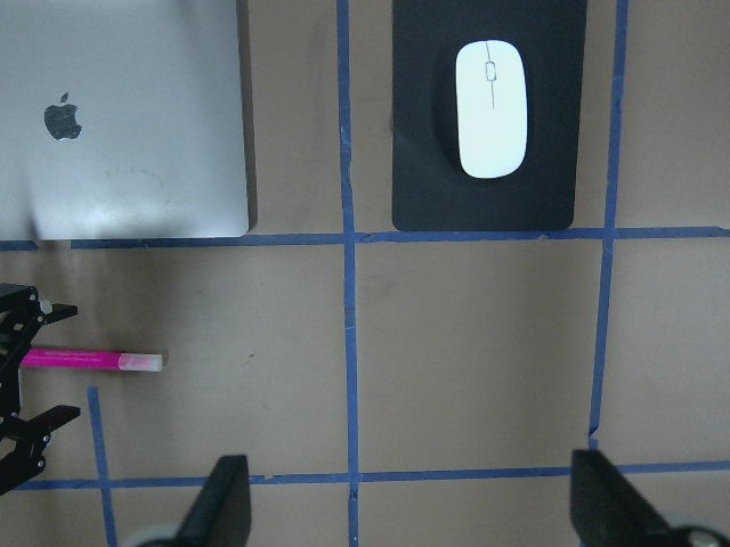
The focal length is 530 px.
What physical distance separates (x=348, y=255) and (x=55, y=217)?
0.26 m

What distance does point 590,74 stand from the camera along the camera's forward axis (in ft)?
1.51

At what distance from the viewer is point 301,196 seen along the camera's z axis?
1.557 ft

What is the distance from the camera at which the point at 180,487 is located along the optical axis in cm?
52.8

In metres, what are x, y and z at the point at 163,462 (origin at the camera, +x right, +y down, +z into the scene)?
(-0.201, 0.186, 0.523)

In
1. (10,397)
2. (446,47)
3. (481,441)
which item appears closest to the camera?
(10,397)

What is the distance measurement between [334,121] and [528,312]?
0.824ft

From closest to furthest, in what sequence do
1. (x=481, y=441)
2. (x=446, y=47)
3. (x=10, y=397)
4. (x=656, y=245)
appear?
(x=10, y=397) < (x=446, y=47) < (x=656, y=245) < (x=481, y=441)

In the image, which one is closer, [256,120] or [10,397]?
[10,397]

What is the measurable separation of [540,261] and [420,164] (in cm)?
14.3

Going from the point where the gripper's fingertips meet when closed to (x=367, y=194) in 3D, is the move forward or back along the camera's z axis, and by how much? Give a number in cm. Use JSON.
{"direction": "forward", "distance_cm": 31.6}

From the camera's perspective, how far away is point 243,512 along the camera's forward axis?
139 millimetres

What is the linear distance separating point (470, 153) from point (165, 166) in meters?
0.26

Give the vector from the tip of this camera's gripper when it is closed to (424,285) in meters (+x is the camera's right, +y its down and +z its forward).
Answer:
(0.042, -0.047, 0.334)

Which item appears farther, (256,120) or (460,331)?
(460,331)

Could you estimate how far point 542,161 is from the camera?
1.552ft

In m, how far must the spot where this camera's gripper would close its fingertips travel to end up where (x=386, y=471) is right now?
0.40

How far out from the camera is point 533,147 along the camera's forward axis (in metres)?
0.47

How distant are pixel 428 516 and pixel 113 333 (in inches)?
14.13

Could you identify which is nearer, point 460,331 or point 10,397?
point 10,397

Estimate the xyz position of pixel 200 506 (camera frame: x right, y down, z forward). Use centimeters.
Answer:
(-3.7, 5.2, 11.8)

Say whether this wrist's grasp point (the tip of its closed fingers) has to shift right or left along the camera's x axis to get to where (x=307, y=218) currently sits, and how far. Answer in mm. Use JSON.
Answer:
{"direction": "left", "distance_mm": 66}

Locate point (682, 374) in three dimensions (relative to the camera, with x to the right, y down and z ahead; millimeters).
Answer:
(308, 99, 517)

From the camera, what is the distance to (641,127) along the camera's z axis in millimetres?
470

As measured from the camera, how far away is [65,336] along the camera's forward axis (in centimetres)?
49.5

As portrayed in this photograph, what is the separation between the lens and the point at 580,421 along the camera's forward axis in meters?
0.52

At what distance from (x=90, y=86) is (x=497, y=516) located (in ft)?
1.82
